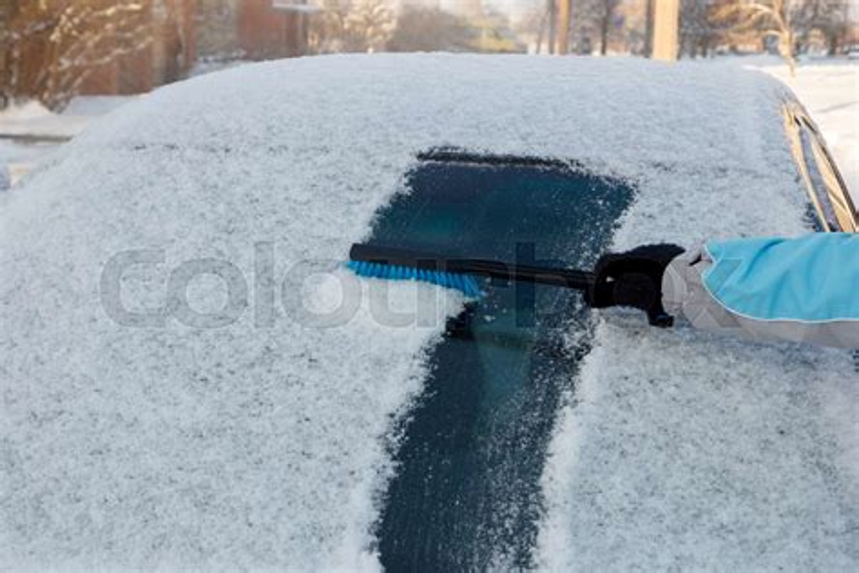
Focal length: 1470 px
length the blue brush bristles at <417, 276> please ~0.21 metres
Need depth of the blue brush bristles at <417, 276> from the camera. ~2.29 metres
